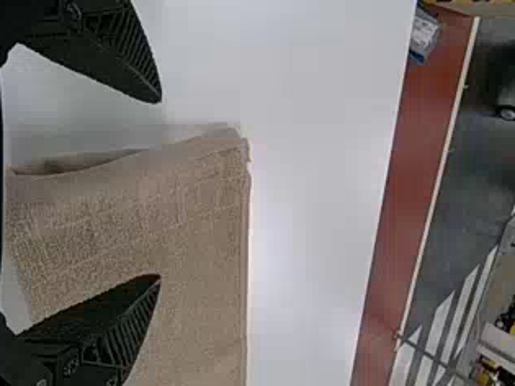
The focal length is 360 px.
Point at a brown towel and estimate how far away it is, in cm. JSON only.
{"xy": [126, 218], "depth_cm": 23.6}
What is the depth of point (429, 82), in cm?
230.2
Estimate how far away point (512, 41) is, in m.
3.281
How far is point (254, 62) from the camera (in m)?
0.290
